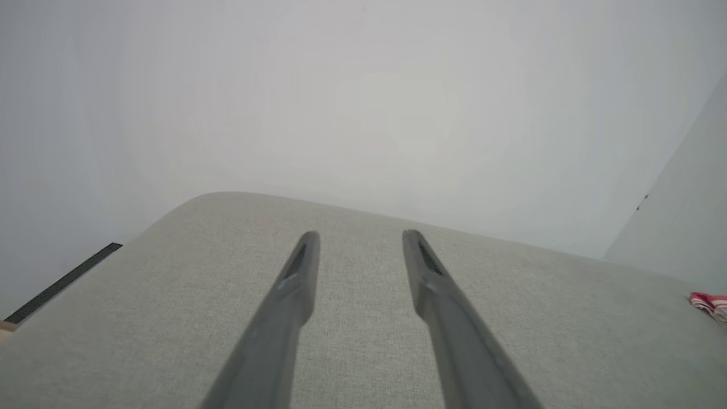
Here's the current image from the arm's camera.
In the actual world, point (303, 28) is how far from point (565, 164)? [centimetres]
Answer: 60.6 cm
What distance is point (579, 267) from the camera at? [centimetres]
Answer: 42.7 cm
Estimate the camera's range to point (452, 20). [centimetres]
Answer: 47.4 cm
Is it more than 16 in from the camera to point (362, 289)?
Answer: No
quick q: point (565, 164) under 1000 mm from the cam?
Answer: Yes
